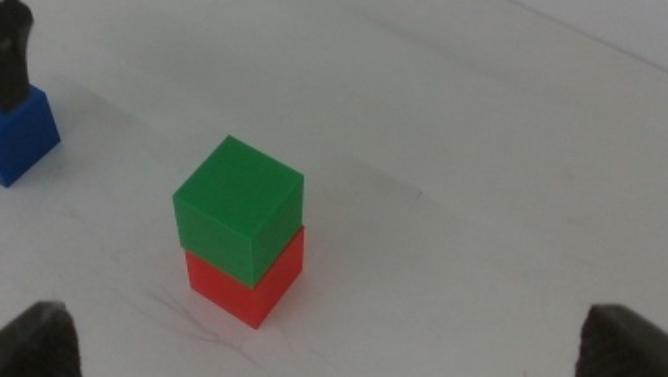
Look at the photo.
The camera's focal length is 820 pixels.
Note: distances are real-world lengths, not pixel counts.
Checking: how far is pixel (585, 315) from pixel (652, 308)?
1.7 inches.

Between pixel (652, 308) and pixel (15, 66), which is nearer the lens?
Pixel (15, 66).

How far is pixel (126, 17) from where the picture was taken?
25.1 inches.

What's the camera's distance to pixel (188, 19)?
25.2 inches.

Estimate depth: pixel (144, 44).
24.4 inches.

